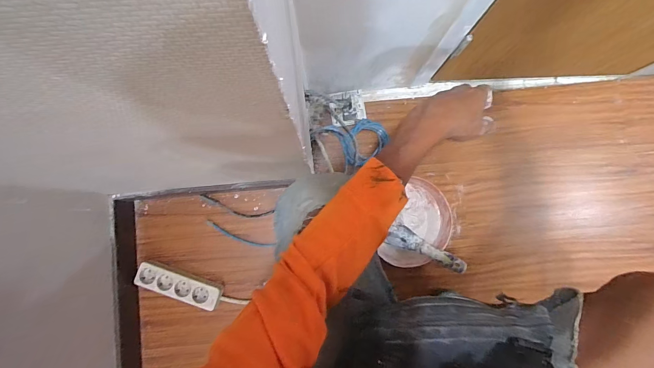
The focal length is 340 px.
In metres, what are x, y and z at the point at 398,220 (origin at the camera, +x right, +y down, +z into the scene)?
(0.176, 0.089, 0.823)

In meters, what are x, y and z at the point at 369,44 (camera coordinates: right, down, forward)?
(0.083, -0.271, 0.655)

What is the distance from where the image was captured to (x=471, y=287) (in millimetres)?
820

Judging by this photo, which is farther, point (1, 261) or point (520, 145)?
point (520, 145)

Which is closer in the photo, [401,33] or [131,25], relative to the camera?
[131,25]

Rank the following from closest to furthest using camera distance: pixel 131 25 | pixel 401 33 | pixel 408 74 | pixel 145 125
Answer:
pixel 131 25, pixel 145 125, pixel 401 33, pixel 408 74

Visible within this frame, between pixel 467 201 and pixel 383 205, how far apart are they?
54.5cm

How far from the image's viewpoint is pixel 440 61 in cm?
71.9

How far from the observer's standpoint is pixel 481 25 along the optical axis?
592 mm

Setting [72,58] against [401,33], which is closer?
[72,58]

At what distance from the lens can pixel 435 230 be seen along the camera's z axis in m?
0.824

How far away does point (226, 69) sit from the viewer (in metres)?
0.179

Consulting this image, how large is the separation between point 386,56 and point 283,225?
1.458 feet

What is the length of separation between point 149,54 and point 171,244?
74.5 cm

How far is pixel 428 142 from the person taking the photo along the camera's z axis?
389 mm

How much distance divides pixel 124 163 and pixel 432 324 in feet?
2.176

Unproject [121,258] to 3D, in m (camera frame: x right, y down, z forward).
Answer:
(-0.481, 0.174, 0.789)

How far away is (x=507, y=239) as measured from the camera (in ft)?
2.796

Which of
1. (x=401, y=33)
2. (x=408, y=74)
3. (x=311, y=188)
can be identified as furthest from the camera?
(x=408, y=74)

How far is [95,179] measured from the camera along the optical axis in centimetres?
66.0

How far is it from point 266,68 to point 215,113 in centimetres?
9.6

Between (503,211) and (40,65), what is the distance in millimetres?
920

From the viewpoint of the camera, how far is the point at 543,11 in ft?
1.816
